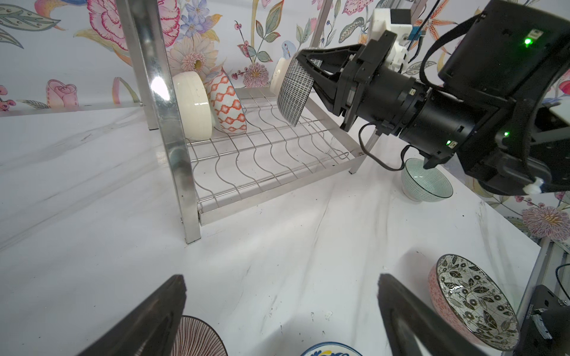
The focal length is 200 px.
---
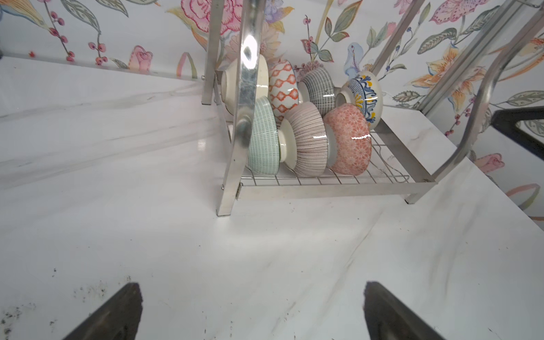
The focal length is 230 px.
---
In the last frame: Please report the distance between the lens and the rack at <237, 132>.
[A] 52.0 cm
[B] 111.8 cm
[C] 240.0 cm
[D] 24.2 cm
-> D
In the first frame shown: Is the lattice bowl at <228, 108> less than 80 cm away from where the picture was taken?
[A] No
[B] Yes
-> B
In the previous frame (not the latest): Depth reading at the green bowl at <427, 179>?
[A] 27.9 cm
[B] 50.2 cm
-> B
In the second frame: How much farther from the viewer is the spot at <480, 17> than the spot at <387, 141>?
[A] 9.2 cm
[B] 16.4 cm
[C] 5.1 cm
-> B
